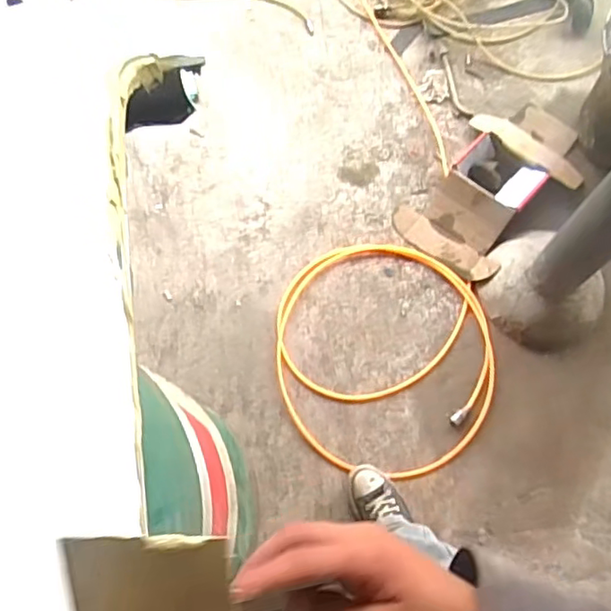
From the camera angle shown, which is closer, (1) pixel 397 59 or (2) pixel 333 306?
(2) pixel 333 306

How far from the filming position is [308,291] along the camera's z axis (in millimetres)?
1591

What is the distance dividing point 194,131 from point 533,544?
55.73 inches

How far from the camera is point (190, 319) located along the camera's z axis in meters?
1.568

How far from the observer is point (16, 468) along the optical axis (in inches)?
17.85

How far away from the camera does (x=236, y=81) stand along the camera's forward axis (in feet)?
5.816

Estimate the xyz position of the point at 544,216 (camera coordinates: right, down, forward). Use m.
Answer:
(0.739, -0.276, 1.839)

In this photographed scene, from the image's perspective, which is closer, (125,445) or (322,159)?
(125,445)

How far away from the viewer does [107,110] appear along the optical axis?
59.4cm

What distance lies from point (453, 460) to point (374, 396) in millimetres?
244

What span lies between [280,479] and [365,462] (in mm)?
209

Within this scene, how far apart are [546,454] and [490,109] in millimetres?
1045

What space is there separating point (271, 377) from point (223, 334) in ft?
0.555

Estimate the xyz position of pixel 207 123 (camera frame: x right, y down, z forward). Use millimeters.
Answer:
(-286, -532, 1735)

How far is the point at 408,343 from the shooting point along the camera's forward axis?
155.5 centimetres

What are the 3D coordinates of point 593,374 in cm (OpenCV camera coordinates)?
(77.2, 18.4, 159.2)

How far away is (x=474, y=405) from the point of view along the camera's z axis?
1505mm

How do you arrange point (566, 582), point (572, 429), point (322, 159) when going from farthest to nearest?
point (322, 159)
point (572, 429)
point (566, 582)

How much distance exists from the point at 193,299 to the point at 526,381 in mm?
901

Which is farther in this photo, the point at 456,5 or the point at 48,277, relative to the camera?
the point at 456,5

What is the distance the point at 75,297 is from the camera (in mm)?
511

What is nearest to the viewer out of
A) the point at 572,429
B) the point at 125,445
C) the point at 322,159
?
the point at 125,445

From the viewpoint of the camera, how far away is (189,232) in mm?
1654
